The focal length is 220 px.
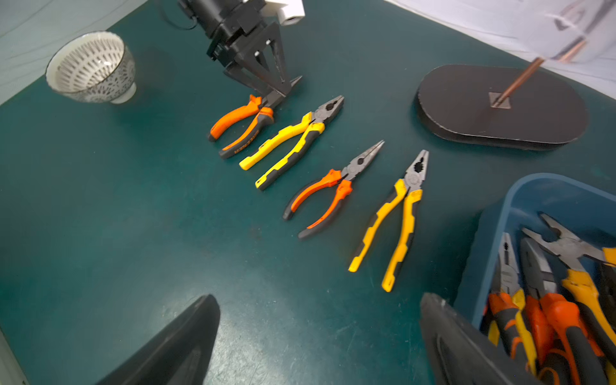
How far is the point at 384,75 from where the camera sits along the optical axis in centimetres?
36.8

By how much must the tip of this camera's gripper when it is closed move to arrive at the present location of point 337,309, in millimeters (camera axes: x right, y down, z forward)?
(22, 76, 148)

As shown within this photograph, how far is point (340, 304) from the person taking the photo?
24.4 centimetres

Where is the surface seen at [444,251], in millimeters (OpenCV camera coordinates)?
(157, 71, 261)

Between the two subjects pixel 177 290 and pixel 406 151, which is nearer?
pixel 177 290

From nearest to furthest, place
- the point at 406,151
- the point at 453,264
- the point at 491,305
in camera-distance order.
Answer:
the point at 491,305
the point at 453,264
the point at 406,151

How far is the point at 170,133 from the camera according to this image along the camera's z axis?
1.122 ft

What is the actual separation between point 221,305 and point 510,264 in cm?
32.2

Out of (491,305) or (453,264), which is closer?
(491,305)

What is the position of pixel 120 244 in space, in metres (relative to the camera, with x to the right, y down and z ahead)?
(-0.252, 0.068, 0.280)

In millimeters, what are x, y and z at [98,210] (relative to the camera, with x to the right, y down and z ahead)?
(-300, 30, 299)

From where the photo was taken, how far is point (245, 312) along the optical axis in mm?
245

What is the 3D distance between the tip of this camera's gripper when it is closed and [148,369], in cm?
6.2

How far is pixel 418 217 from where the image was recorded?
277mm

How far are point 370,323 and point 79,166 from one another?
0.459 meters

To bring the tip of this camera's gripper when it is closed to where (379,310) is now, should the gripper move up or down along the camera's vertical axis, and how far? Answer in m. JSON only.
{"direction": "down", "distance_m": 0.076}

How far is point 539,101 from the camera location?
312 millimetres

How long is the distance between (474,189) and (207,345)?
331 mm

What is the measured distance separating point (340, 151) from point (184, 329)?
0.275 meters

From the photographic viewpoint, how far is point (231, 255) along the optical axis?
10.58 inches

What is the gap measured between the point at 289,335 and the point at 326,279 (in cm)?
6.7

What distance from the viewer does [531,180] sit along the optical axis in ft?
0.703

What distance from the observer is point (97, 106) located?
1.213 feet

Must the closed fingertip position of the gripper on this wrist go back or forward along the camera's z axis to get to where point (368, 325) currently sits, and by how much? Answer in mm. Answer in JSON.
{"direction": "forward", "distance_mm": 141}

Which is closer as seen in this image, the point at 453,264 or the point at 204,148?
the point at 453,264

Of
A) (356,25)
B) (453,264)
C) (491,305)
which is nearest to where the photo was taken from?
(491,305)

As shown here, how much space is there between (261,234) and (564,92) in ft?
1.559
